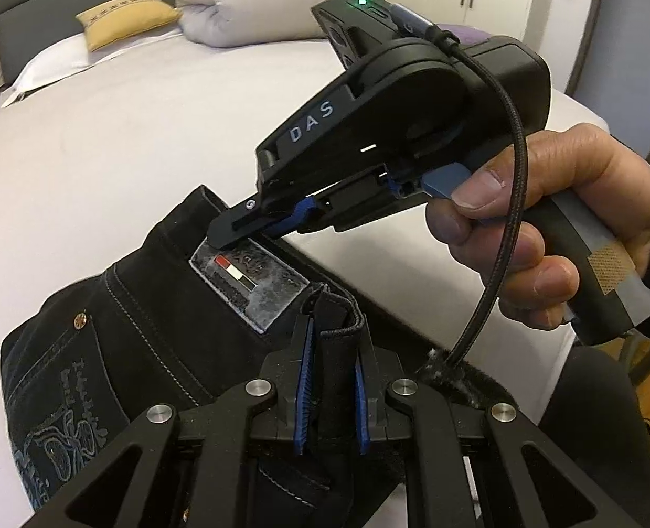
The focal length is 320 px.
[request] Need depth of pixel (112,176) from the camera.
[reply] 35.8 cm.
[request] How much more distant from the viewpoint is pixel (567,72) than pixel (217,139)?
[reply] 138.7 cm.
[request] Which is the closer of the two, pixel (107,214) or pixel (117,110)?
[reply] Pixel (107,214).
[request] From where this photo was taken, how far away is pixel (534,442)?
[reply] 5.3 cm.
[request] What distance separates pixel (294,33) from the camera?
[reply] 83.1 cm.
